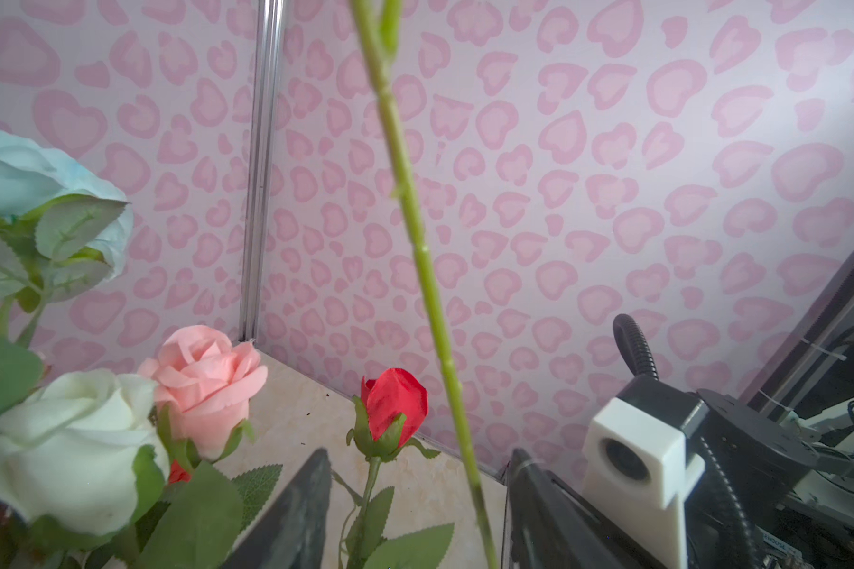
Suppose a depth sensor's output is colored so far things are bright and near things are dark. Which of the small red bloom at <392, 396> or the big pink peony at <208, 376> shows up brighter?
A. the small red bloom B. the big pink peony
A
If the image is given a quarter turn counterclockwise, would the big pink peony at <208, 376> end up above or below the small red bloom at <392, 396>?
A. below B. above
A
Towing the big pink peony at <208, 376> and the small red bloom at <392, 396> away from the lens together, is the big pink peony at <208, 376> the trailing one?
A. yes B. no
A
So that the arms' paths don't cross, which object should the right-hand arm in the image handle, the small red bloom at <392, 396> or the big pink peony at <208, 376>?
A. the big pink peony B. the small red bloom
B
